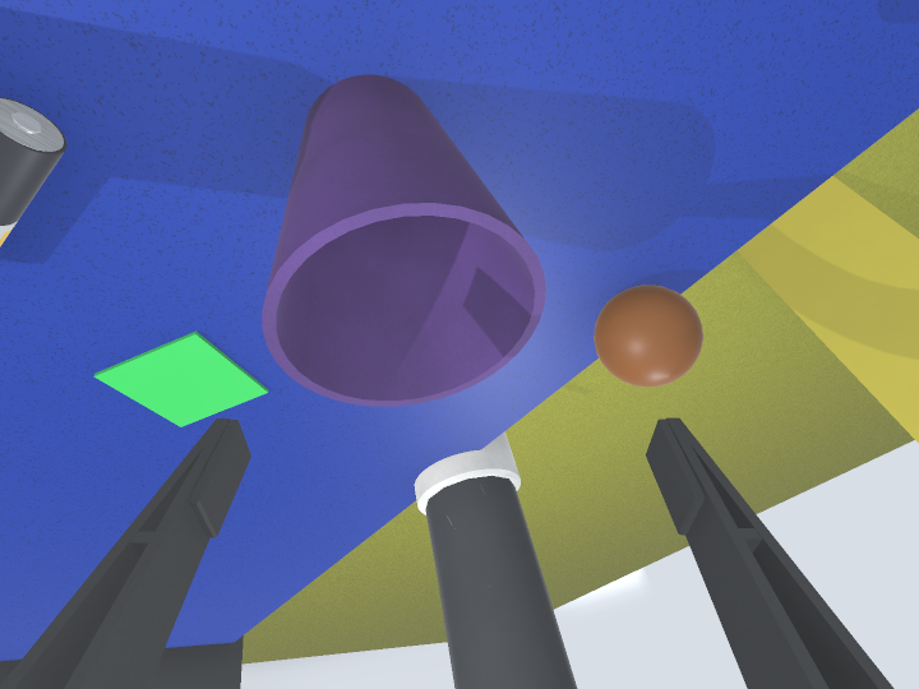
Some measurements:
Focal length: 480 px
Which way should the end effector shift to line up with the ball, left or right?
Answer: right
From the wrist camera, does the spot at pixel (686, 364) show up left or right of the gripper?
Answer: right
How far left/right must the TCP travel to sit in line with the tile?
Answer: 14.1 centimetres left
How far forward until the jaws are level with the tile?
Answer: 12.5 centimetres
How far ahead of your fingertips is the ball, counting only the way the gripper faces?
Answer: 12.7 centimetres
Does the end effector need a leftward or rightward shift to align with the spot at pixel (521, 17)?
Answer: right
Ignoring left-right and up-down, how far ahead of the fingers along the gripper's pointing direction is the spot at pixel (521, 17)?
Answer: 12.6 centimetres
